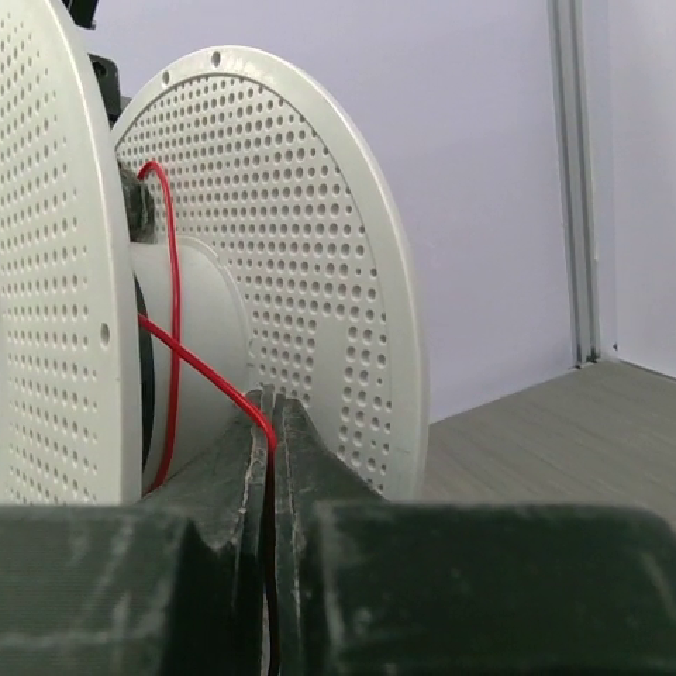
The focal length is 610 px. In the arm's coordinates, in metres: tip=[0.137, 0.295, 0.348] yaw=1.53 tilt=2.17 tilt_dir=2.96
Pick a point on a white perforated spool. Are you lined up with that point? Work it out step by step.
White perforated spool: at (252, 140)
Going straight down, the gripper lands: below the picture
Offset right in the picture ≈ 0.007 m
Offset up in the picture ≈ 0.037 m
Picture right, in the arm's axes = (cos(yaw), sin(yaw)) = (cos(1.53), sin(1.53)) = (0.041, 0.999)
Picture up, in the arm's axes = (-sin(yaw), cos(yaw)) = (-0.999, 0.041)
Move = offset right × picture right + offset up × picture up = 0.007 × (0.041, 0.999) + 0.037 × (-0.999, 0.041) = (-0.037, 0.009) m
Goal = tip + move = (0.137, 0.295) + (-0.037, 0.009) = (0.100, 0.304) m
Distance to move = √((-0.037)² + 0.009²) = 0.038 m
Lined up (within 0.02 m)? 0.038 ≥ 0.02, so no
